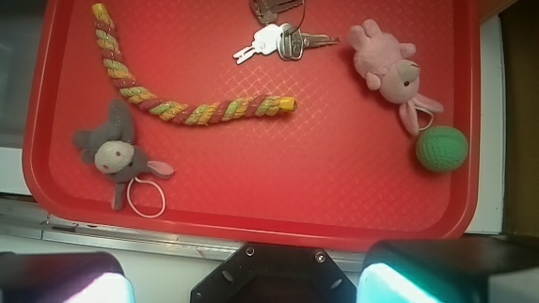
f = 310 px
the green ball at (x=440, y=148)_width (millimetres) = 45
estimated depth of the red tray at (x=232, y=198) (millimetres) = 284
Distance (the green ball at (x=440, y=148), the red tray at (x=232, y=198)) (millimetres) = 188
the green ball at (x=440, y=148) camera depth (millimetres) = 263
spatial distance the grey plush animal at (x=112, y=148) to the pink plush at (x=389, y=71) (millimetres) = 242
